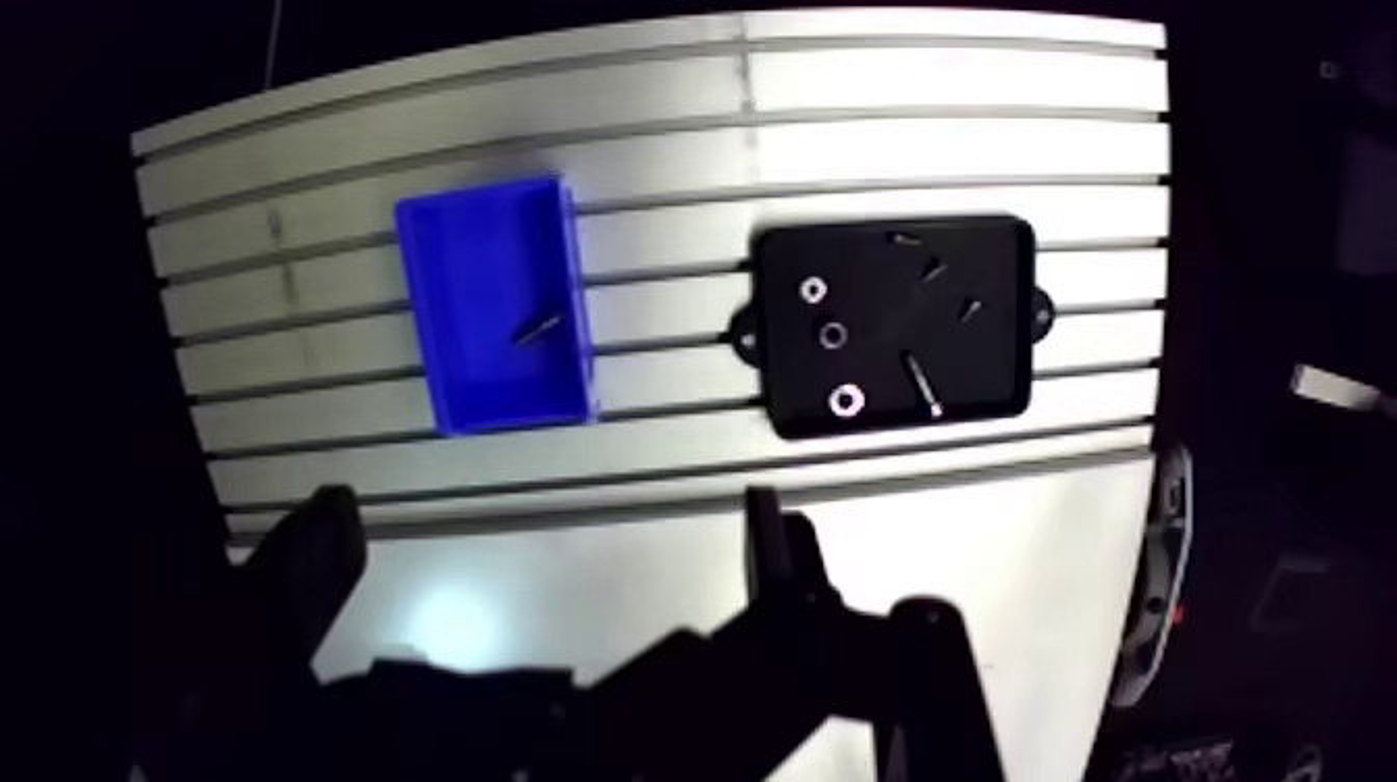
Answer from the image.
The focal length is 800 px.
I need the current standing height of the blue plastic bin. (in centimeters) About 7.4 centimetres
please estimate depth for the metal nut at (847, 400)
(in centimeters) About 57.2 centimetres
